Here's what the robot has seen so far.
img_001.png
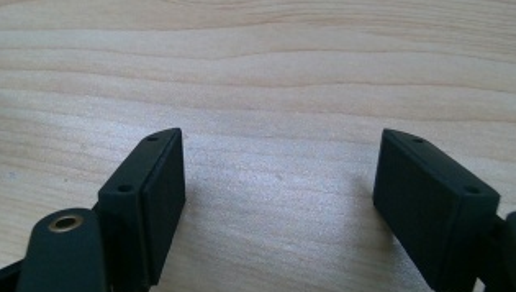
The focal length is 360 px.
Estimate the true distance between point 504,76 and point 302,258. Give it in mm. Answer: 103
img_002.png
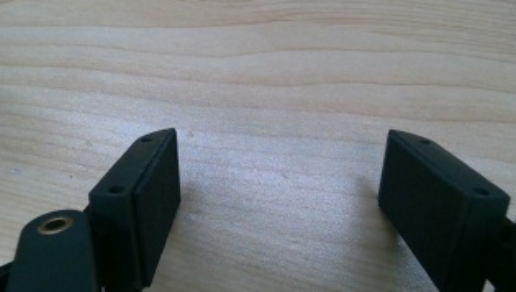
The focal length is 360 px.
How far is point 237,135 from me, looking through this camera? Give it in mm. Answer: 117
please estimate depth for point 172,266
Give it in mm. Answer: 97
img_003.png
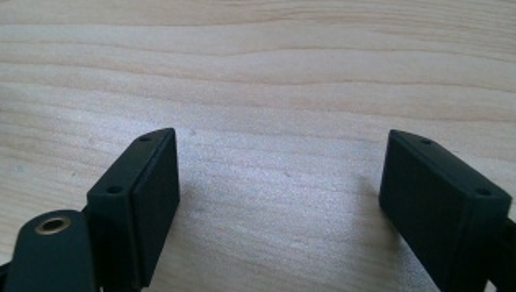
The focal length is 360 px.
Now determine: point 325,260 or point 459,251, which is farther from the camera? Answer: point 325,260
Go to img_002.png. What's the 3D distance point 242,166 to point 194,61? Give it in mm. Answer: 47
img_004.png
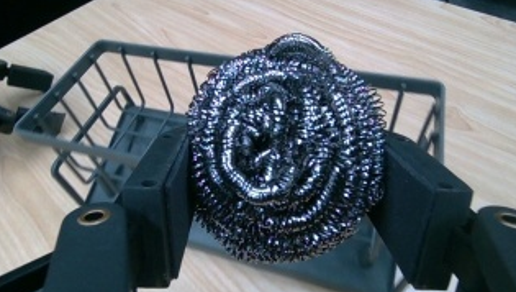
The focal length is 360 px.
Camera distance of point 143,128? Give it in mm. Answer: 284
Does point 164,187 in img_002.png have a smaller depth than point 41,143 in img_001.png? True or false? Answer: true
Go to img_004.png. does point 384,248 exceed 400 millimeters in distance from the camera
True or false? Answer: false
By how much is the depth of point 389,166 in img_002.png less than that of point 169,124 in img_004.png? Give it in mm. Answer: 192
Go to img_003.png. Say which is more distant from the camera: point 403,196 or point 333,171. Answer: point 333,171
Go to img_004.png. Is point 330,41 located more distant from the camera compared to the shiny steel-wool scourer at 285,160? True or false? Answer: true
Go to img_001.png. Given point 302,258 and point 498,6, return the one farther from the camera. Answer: point 498,6
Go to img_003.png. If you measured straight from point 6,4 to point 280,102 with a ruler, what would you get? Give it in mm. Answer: 122
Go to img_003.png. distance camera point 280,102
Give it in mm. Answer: 123
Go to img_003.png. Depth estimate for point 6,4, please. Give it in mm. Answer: 143
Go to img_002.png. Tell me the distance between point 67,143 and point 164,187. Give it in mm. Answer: 54
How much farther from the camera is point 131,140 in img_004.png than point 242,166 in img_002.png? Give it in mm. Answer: 166
